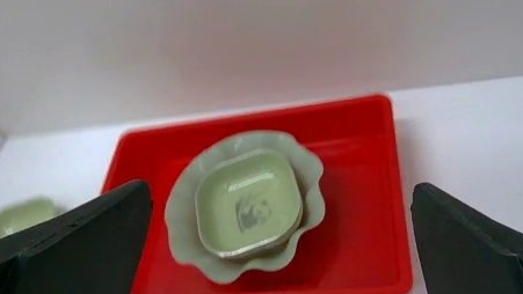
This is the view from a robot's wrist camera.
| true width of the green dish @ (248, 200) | 146 millimetres |
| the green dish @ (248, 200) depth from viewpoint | 640 millimetres |
